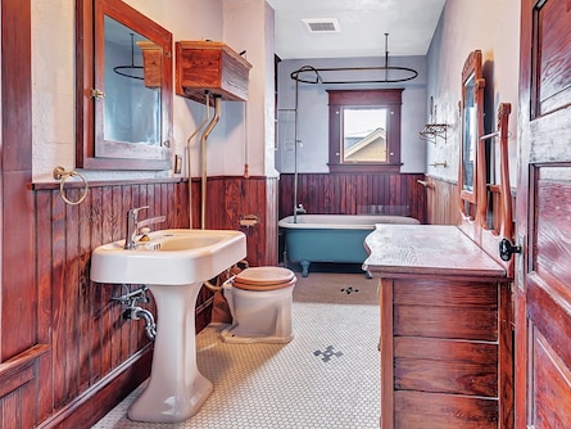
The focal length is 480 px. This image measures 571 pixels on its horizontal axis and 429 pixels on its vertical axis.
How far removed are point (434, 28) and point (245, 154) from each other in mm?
2254

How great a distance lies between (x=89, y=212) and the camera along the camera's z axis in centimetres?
212

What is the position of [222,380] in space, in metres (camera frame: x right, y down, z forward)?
(-0.33, 0.87, 2.51)

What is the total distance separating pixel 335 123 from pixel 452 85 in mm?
2572

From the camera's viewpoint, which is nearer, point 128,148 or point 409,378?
point 409,378

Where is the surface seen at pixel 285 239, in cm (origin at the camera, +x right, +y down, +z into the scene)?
(0, 27, 515)

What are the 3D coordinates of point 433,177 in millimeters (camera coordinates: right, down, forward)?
(1441, -357, 4602)

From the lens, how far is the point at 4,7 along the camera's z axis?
5.25 ft

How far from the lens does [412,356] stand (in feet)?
5.24

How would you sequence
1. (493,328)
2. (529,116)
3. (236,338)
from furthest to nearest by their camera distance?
(236,338) > (493,328) > (529,116)

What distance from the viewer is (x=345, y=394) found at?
236cm

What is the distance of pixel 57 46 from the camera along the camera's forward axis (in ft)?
6.23

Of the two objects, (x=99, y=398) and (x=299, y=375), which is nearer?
(x=99, y=398)

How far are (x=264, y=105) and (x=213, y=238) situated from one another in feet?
5.31

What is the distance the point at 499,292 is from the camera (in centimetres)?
154

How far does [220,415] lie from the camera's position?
2158mm

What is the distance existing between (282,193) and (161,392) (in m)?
4.01

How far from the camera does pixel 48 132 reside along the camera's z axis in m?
1.88

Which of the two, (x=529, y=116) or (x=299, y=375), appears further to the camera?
(x=299, y=375)

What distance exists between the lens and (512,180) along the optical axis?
1710 millimetres

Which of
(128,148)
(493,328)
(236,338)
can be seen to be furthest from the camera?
(236,338)

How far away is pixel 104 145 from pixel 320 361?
1.67 metres

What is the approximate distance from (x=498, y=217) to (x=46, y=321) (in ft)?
6.02
